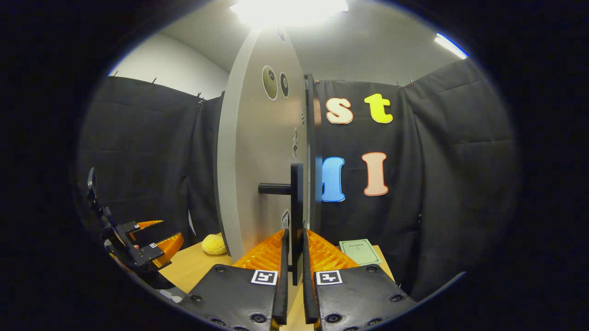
Between the door handle at pixel (297, 220) and the surface at (225, 211), the one lying at greater depth is the door handle at pixel (297, 220).
Between the surface at (176, 112) and the surface at (227, 140), the one lying at greater depth is the surface at (176, 112).
Between the surface at (351, 239) and the surface at (228, 210), the one lying at greater depth is the surface at (351, 239).
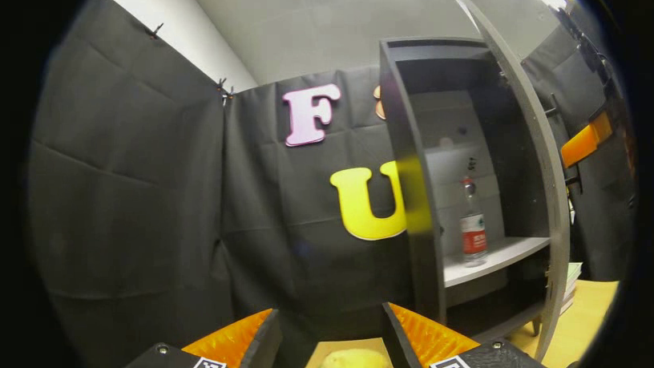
Between the surface at (234, 131) and the pale shelf at pixel (499, 258), the one lying at greater depth is the surface at (234, 131).
Between the red label at pixel (473, 229) and the surface at (225, 26), the one lying at greater depth is the surface at (225, 26).
Between the surface at (249, 70) and the surface at (333, 289), the one lying at greater depth is the surface at (249, 70).
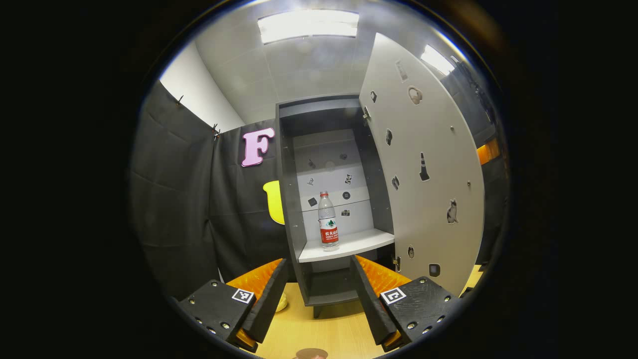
Between the surface at (267, 87) and the bottle at pixel (328, 222), the one lying at greater depth is the surface at (267, 87).
Between the surface at (248, 268) and the surface at (350, 65), the one lying at greater depth is the surface at (350, 65).
Between the surface at (348, 133) and the surface at (200, 181), the one lying at greater depth is the surface at (200, 181).
